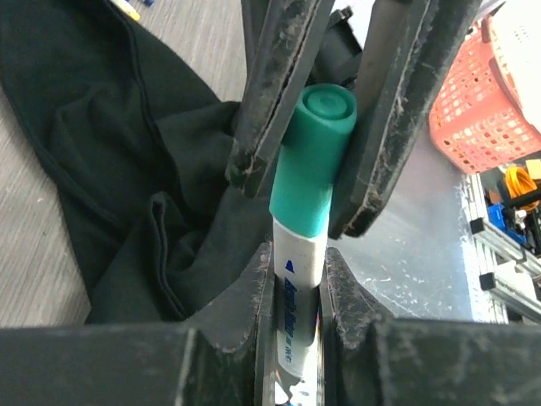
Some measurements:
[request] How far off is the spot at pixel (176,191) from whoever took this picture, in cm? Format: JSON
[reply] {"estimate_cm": 36.9}
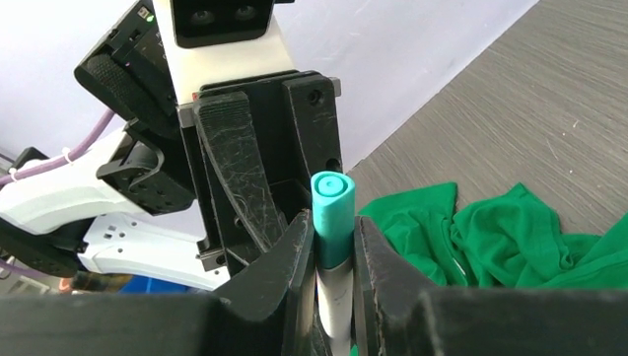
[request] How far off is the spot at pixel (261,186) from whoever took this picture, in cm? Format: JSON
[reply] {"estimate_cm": 18.2}
